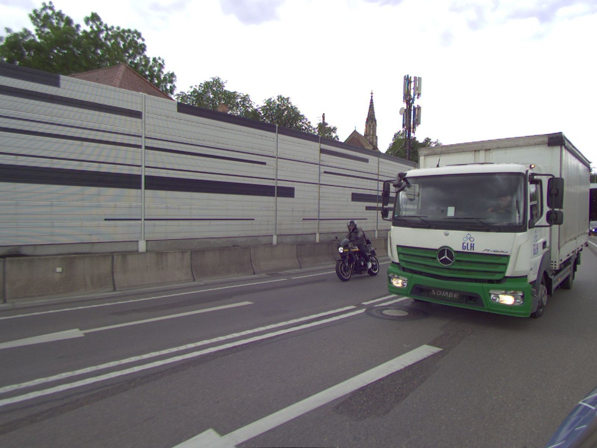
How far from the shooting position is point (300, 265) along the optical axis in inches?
499

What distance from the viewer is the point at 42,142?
8.79 metres

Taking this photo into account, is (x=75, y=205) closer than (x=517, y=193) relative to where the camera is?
No

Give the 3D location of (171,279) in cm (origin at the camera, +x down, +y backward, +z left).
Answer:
(138, -951, 328)

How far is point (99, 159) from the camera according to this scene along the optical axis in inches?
380

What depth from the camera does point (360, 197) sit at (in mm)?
18200

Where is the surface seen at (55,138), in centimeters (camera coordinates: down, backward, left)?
(-200, -894, 592)

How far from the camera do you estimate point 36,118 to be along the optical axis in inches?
342

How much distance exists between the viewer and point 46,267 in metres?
7.81

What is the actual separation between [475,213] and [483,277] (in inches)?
38.9

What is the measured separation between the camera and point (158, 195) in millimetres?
10750

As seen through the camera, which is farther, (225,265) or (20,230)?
(225,265)

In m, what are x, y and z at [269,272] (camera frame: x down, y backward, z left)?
(1.48, -11.71, 0.91)

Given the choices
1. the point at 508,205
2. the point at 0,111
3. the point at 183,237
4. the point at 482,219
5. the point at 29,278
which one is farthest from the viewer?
the point at 183,237

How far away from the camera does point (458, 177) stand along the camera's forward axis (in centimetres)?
623

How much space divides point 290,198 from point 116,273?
7.33m

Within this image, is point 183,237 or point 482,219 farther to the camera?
point 183,237

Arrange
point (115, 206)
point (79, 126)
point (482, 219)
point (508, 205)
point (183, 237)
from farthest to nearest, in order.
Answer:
point (183, 237), point (115, 206), point (79, 126), point (508, 205), point (482, 219)

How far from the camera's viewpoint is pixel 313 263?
521 inches

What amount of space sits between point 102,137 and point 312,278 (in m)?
6.70

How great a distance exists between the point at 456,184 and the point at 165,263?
7.14 metres

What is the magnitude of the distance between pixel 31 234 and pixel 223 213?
5.33 metres

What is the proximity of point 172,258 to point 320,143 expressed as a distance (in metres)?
8.41
